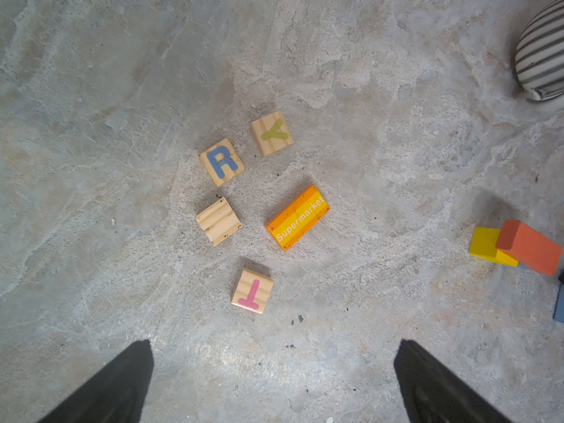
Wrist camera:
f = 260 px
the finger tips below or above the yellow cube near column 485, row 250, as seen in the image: Below
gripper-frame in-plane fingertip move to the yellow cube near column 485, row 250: Right 22.5 cm / down 7.8 cm
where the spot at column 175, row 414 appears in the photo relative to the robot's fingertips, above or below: Below
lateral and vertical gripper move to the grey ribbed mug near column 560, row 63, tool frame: Right 27.9 cm / up 8.8 cm
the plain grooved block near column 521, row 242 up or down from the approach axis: Down
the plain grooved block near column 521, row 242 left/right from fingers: Right 24.0 cm
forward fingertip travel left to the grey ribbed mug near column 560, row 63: 22.0 cm
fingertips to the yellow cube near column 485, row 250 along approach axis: 16.3 cm
